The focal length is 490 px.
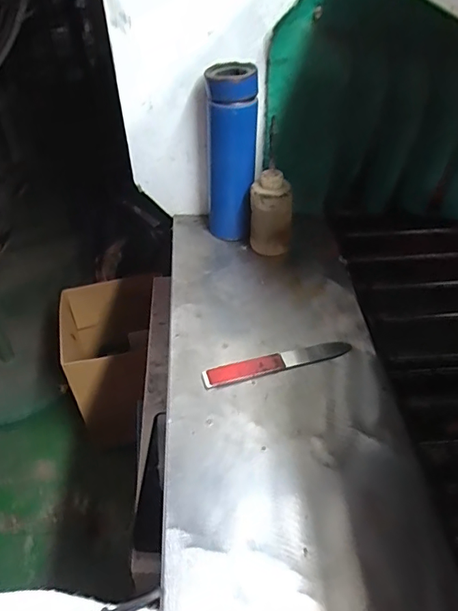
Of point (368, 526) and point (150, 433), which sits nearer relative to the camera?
point (368, 526)

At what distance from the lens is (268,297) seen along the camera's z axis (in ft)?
2.013

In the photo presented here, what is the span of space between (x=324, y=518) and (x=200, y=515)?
104 millimetres

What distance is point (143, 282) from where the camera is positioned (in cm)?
122.3

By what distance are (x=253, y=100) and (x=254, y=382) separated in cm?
34.3

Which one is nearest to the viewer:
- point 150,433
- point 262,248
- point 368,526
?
point 368,526

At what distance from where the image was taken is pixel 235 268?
2.159 ft

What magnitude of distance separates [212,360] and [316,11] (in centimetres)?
43.1

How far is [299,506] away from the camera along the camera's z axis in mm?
416

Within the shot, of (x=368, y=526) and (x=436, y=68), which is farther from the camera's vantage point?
(x=436, y=68)

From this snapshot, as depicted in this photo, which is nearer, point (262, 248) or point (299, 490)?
point (299, 490)

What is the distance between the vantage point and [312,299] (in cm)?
60.4

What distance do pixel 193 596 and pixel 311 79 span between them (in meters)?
0.592

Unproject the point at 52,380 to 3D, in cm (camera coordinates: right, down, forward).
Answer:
(-47.9, 20.4, 132.0)

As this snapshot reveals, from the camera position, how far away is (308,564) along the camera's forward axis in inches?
14.98

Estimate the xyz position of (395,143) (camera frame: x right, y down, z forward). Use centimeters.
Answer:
(23.3, -22.6, 67.9)

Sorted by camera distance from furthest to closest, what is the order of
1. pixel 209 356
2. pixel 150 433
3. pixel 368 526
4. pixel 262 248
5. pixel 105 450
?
pixel 105 450 > pixel 262 248 > pixel 150 433 > pixel 209 356 > pixel 368 526

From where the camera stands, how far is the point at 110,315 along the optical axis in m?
1.253

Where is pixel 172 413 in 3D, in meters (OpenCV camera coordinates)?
(-0.057, 0.108, 0.487)

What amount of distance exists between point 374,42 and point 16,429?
1.191 meters

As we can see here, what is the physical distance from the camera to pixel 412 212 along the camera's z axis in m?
0.746

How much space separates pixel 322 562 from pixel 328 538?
0.020 m

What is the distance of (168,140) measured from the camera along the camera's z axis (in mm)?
680
